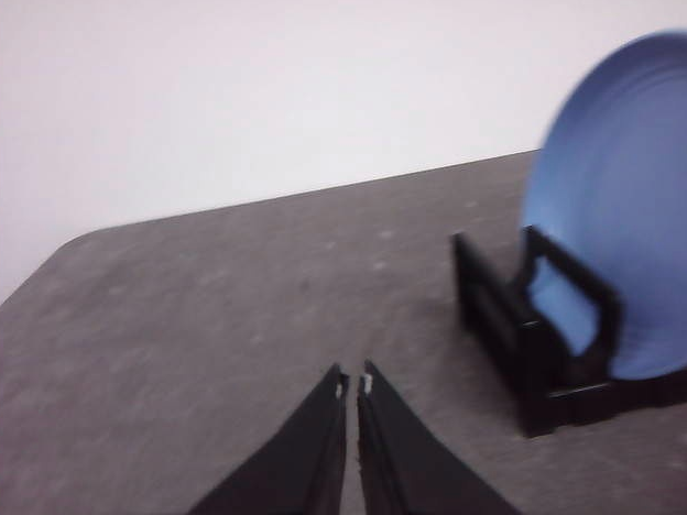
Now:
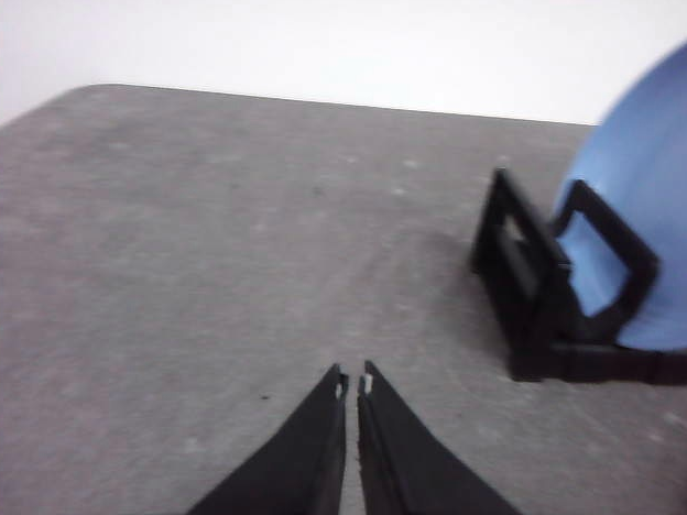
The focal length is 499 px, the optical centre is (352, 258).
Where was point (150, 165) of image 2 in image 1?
[146, 302]
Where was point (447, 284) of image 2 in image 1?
[443, 350]
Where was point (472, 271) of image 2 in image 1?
[465, 330]
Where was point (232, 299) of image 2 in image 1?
[245, 421]
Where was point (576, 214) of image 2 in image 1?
[538, 258]
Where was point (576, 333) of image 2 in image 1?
[570, 378]
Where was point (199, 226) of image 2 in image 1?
[202, 352]
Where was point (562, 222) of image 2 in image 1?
[527, 269]
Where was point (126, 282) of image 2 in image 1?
[144, 430]
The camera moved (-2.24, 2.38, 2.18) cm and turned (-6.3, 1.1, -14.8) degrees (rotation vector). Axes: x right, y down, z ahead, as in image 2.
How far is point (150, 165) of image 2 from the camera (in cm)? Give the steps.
Match in image 1: (146, 302)
Lens distortion: small
With the camera's turn undone = (146, 302) rotated by (6.3, -1.1, 14.8) degrees = (137, 192)
Parallax in y = 192 - 165 = 27 px
Pixels from centre = 192 - 258 = -66 px
Depth = (focal length * move down - pixels from centre * move ahead) / parallax = (499 * 2.38 - (-66) * 2.18) / 27 = (1187.62 - (-143.88)) / 27 = 1331.5 / 27 = 49.3 cm
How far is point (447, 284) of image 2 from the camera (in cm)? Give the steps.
Match in image 1: (443, 350)
Lens distortion: small
With the camera's turn undone = (443, 350) rotated by (6.3, -1.1, 14.8) degrees = (413, 313)
Parallax in x = 413 - 447 = -34 px
Pixels from centre = 413 - 352 = 61 px
Depth = (focal length * move right - pixels from centre * move ahead) / parallax = (499 * (-2.24) - 61 * 2.18) / (-34) = (-1117.76 - 132.98) / (-34) = -1250.74 / (-34) = 36.8 cm
